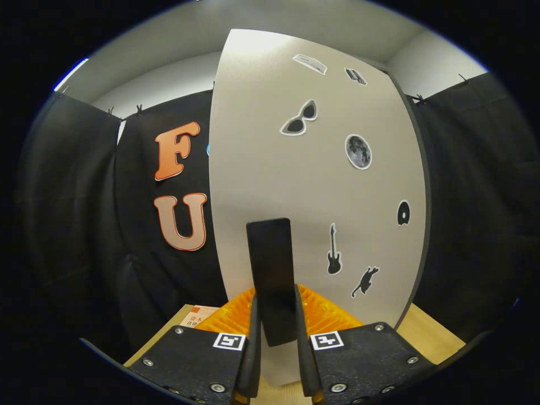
<question>What's the front-to-back distance from point (x=326, y=336) to point (x=175, y=230), relative to the camera?</question>
<answer>About 69.4 cm</answer>
<question>What's the front-to-back distance from point (x=284, y=127) to point (x=210, y=286), relative to the camera?</question>
<answer>About 59.0 cm</answer>
<question>What's the 3D distance point (x=326, y=336) to point (x=141, y=219)?</question>
<answer>About 97.6 cm</answer>
<question>Say the depth of point (x=141, y=219).</question>
<answer>About 76.5 cm</answer>
<question>camera to point (x=190, y=296) distance pls</question>
<answer>About 74.7 cm</answer>
<question>please estimate depth for point (x=127, y=276)</question>
<answer>About 71.2 cm</answer>
<question>How far would I have to move to get from point (x=175, y=230) to point (x=284, y=127) in a straight line?</question>
<answer>About 77.8 cm</answer>
